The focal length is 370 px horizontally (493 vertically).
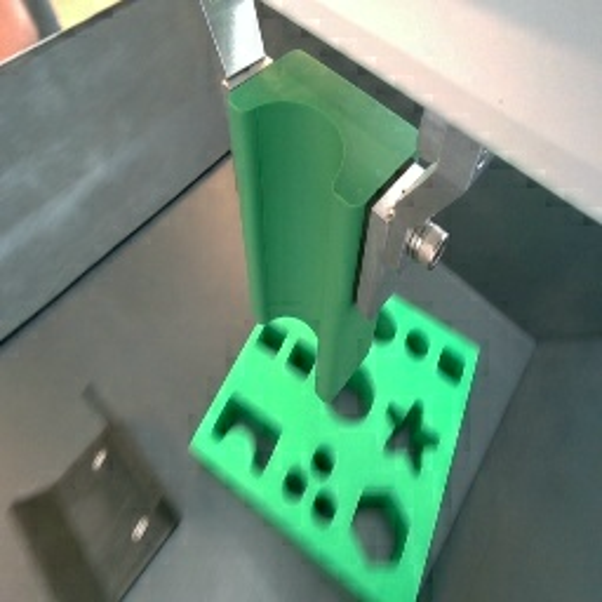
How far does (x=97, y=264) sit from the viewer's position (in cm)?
51.7

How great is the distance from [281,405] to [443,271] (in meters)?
0.289

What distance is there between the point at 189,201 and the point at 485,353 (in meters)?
0.454

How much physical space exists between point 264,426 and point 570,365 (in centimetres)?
35.5

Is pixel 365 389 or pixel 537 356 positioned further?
pixel 537 356

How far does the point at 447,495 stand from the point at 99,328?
0.446m

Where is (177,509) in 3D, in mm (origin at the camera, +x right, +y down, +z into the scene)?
(-123, 165, 385)

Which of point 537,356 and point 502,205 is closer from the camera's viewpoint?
point 502,205

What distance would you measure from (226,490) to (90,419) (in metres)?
0.174

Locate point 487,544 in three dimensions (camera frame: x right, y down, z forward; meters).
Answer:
(0.183, 0.173, 0.344)

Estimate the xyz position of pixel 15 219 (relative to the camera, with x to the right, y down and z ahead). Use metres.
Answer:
(-0.356, -0.078, 0.464)

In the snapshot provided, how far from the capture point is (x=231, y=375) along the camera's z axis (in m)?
0.397

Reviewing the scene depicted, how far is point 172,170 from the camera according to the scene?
1.867ft

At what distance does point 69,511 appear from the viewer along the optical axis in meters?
0.374

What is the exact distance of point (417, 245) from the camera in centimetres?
10.6

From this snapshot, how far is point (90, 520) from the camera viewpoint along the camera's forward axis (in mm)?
371

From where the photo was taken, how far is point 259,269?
0.588 feet

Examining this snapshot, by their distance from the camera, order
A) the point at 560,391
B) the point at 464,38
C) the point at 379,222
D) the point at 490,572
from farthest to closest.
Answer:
the point at 560,391 → the point at 490,572 → the point at 379,222 → the point at 464,38

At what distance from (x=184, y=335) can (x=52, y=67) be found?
1.044 ft

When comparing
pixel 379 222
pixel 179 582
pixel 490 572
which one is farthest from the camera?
pixel 179 582

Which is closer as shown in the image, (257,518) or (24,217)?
(257,518)

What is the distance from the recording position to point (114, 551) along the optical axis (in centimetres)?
36.0

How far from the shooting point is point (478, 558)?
0.341 metres
